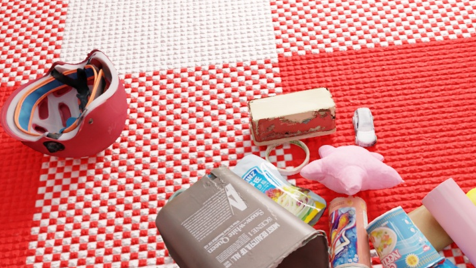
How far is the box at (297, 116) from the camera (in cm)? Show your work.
Opposite edges: (249, 123), (335, 107)
Real size ≈ 17.3 cm
Size in the image = √((335 - 249)² + (123 - 107)²) = 87 px
Focal length ≈ 610 px
Distance from the camera = focal length · real size / size in the image = 610 · 17.3 / 87 = 121.3 cm
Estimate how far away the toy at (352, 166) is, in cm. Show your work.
Opposite edges: (318, 150), (403, 182)
Real size ≈ 16.3 cm
Size in the image = √((403 - 318)² + (182 - 150)²) = 91 px
Distance from the camera = focal length · real size / size in the image = 610 · 16.3 / 91 = 109.3 cm
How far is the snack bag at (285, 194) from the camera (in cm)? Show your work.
Opposite edges: (240, 159), (321, 215)
Real size ≈ 17.8 cm
Size in the image = √((321 - 240)² + (215 - 159)²) = 98 px
Distance from the camera = focal length · real size / size in the image = 610 · 17.8 / 98 = 110.8 cm
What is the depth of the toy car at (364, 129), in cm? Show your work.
Opposite edges: (361, 107), (367, 147)
Real size ≈ 7.9 cm
Size in the image = √((367 - 361)² + (147 - 107)²) = 40 px
Distance from the camera = focal length · real size / size in the image = 610 · 7.9 / 40 = 120.5 cm
